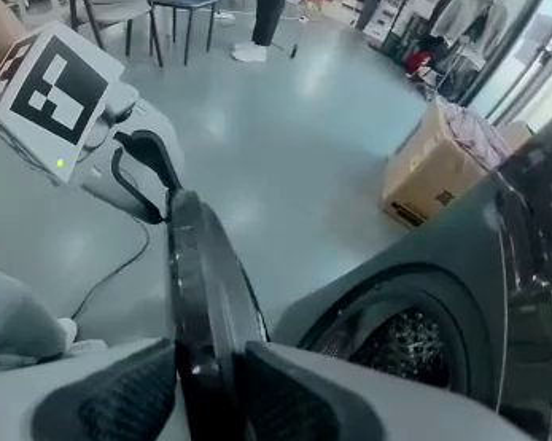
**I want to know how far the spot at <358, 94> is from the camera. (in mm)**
Approx. 1901 mm

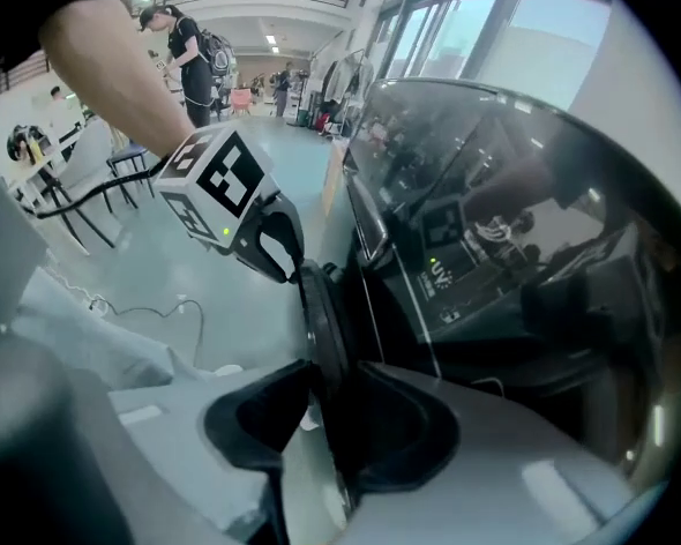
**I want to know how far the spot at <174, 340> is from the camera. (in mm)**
Approx. 571 mm

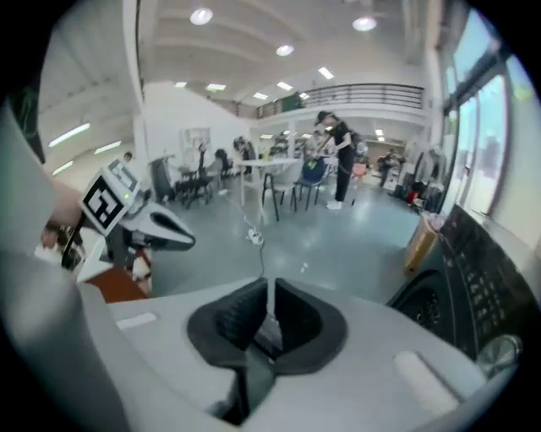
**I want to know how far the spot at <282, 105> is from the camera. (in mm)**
Approx. 3990 mm

